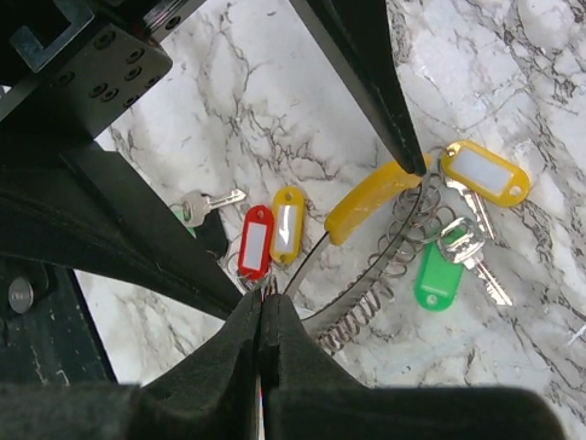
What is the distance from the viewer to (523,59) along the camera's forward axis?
0.257 m

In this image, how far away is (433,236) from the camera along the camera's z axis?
26.9 centimetres

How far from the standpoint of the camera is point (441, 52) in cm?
27.5

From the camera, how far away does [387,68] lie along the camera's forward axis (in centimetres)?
11.9

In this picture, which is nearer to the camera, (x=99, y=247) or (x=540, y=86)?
(x=99, y=247)

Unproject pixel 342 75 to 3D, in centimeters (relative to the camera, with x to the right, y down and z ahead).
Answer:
(1.3, -3.9, 13.2)

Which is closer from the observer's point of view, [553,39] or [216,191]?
[553,39]

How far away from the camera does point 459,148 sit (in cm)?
26.4

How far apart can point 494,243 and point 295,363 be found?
0.661ft

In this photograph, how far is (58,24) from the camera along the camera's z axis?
0.402 ft

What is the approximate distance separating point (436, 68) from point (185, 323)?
0.233 metres

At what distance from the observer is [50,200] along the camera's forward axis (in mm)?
112

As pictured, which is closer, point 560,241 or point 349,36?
point 349,36

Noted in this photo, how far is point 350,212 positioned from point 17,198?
10.2 cm

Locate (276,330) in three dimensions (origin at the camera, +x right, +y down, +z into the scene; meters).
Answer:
(-0.004, 0.025, 0.106)

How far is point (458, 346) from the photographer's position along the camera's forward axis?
0.854 feet

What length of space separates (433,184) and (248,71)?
14.6cm
